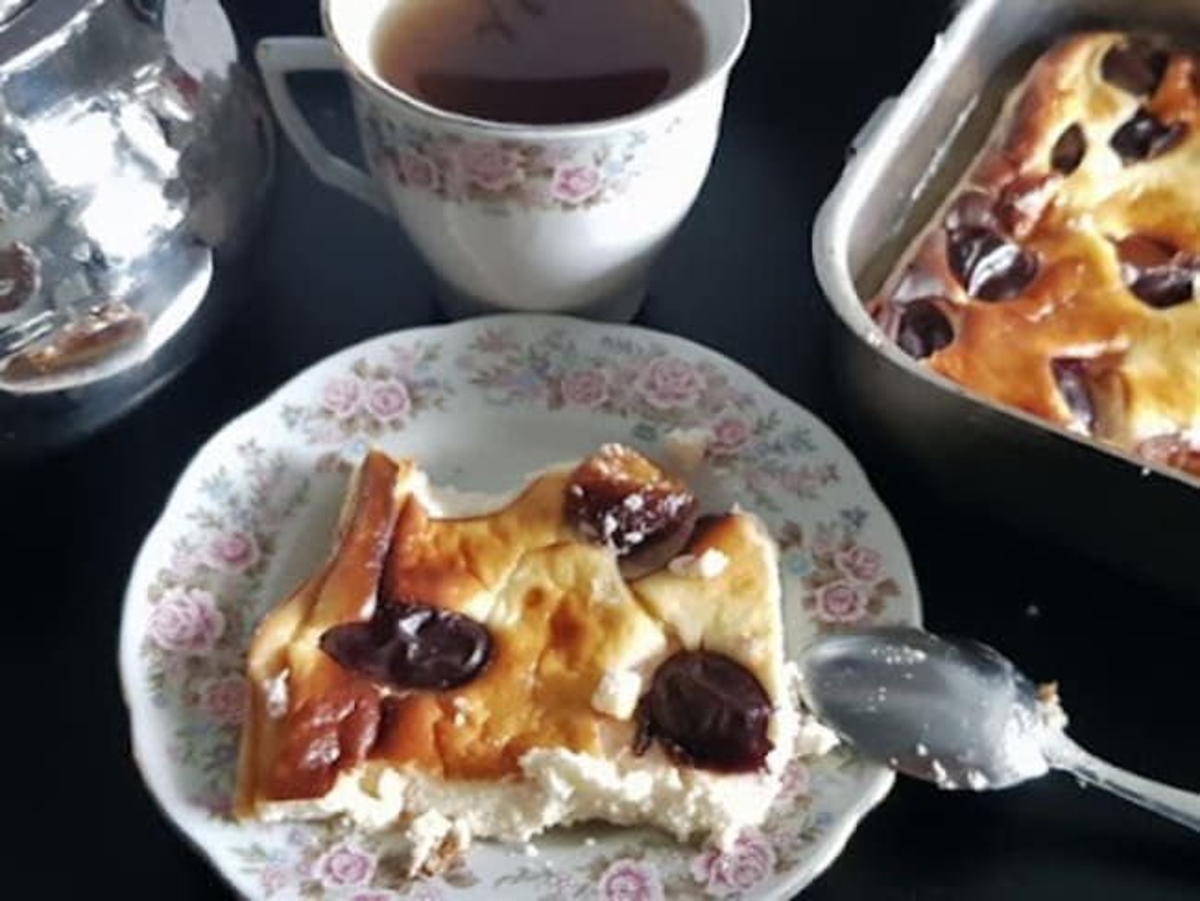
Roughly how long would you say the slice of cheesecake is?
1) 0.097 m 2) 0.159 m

1

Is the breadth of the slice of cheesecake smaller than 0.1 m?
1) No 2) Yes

2

